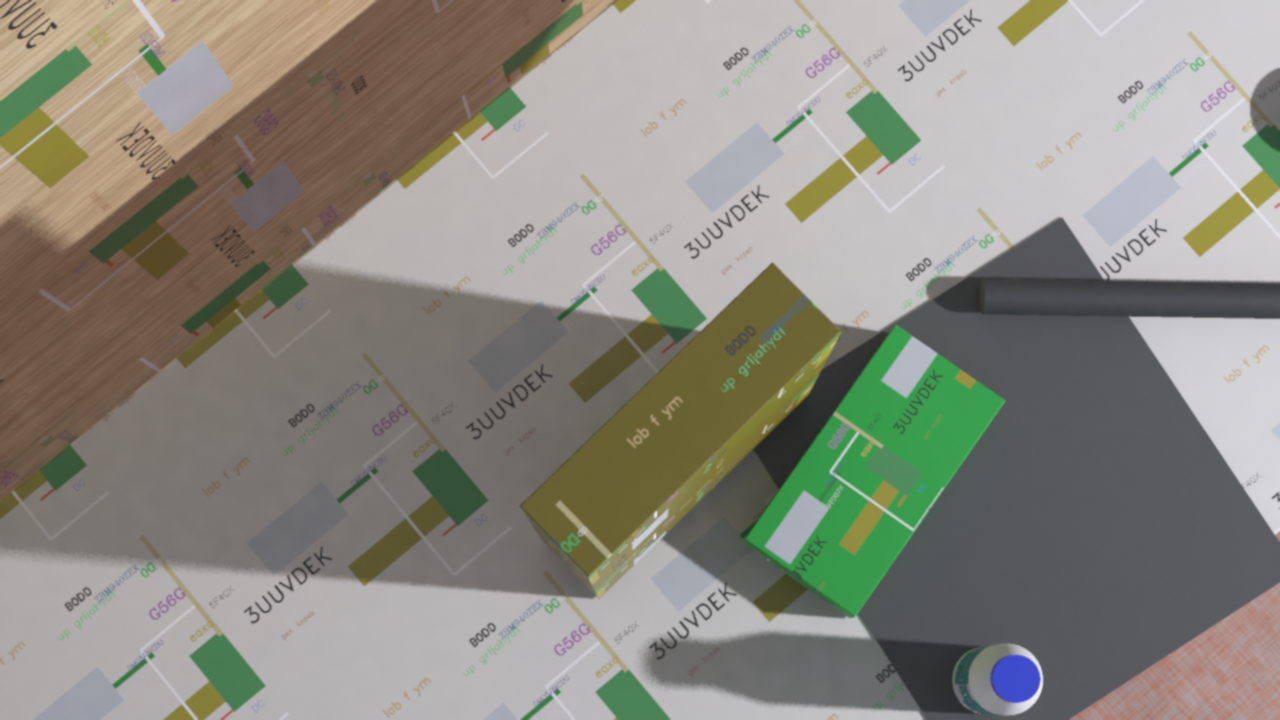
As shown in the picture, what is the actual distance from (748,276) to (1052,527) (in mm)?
272

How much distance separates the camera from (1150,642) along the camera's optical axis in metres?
1.711

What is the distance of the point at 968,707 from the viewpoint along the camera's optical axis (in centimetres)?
169.4

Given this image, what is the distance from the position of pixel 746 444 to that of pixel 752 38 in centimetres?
32.6

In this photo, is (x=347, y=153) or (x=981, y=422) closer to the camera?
(x=981, y=422)

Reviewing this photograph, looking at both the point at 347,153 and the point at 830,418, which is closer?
the point at 830,418

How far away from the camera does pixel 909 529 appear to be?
168.2 centimetres

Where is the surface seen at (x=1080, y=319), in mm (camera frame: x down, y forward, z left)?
(-28, 1742, -306)

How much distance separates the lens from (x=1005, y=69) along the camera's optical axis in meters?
1.768

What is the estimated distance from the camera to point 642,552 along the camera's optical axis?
5.481 ft

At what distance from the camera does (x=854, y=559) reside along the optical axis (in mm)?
1680

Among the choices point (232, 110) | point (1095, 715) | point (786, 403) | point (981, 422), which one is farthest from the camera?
point (1095, 715)

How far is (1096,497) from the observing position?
172.5cm

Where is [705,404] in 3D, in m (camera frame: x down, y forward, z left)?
(0.025, 1.424, -0.037)

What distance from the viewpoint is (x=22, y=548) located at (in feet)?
5.657

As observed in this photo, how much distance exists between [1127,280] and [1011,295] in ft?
0.298

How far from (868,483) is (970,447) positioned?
0.240 ft
